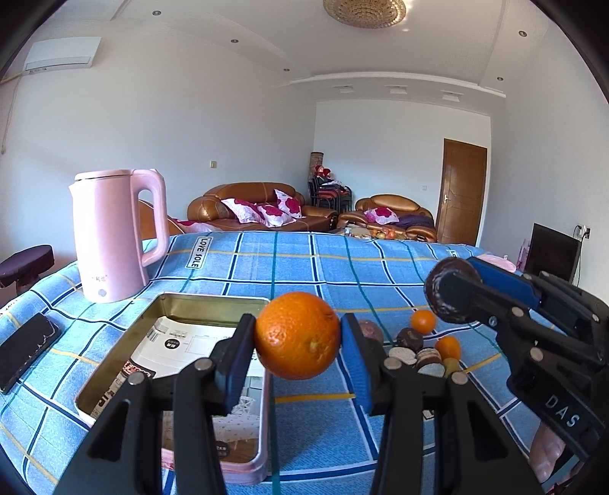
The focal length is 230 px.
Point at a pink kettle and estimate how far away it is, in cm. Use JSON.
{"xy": [113, 262], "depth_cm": 28.8}
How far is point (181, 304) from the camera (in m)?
0.27
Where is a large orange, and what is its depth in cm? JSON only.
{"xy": [297, 337], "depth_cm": 10.0}
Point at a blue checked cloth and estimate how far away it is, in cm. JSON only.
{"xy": [326, 451], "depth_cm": 13.5}
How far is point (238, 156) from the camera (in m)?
2.87
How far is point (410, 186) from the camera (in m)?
3.73
